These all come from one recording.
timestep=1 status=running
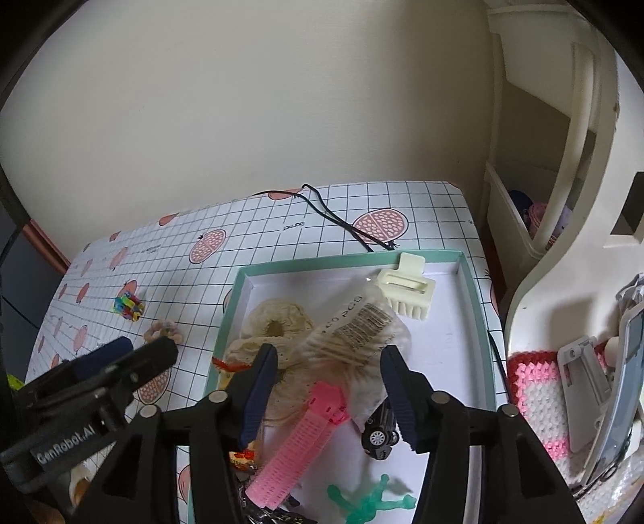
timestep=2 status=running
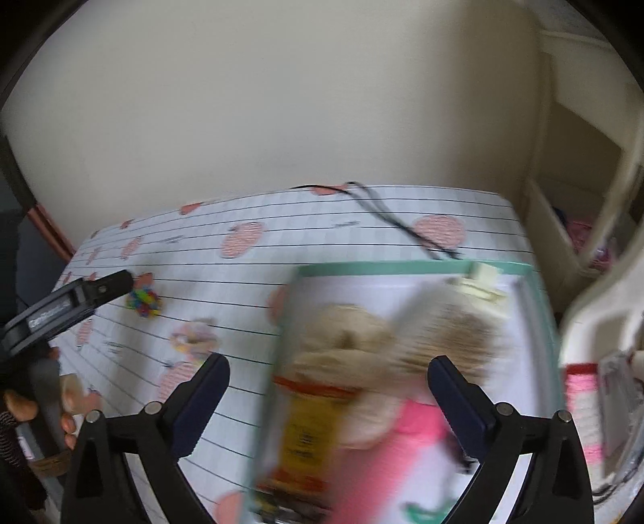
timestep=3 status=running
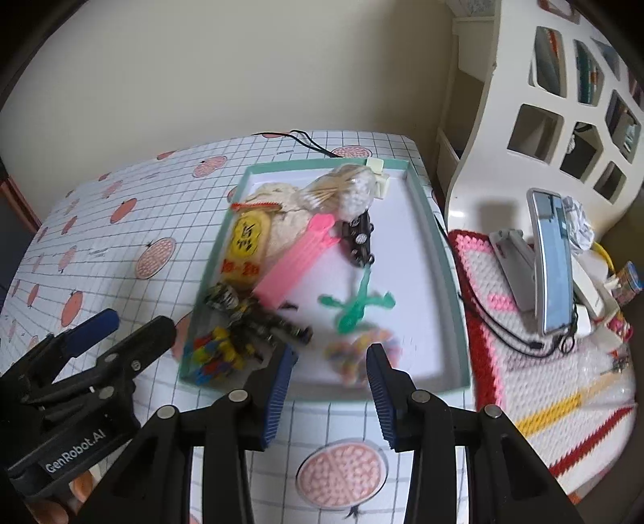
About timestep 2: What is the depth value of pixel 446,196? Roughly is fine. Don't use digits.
three hundred millimetres
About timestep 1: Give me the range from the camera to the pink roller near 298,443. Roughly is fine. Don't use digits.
one hundred forty-four millimetres
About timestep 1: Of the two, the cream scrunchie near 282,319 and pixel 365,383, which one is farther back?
the cream scrunchie near 282,319
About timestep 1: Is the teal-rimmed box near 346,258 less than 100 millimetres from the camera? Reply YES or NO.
NO
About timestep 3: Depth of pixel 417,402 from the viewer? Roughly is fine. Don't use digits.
seventy-one millimetres
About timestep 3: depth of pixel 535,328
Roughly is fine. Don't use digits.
two hundred twelve millimetres
